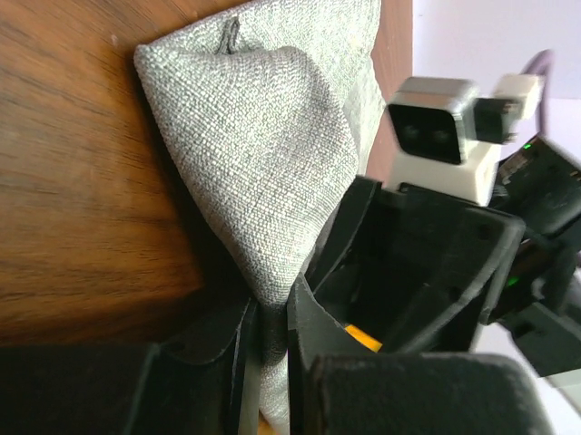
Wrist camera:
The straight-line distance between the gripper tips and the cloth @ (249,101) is 8.1 cm.
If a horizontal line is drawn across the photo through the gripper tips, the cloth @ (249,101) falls above it.
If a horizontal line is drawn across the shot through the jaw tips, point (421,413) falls below it.
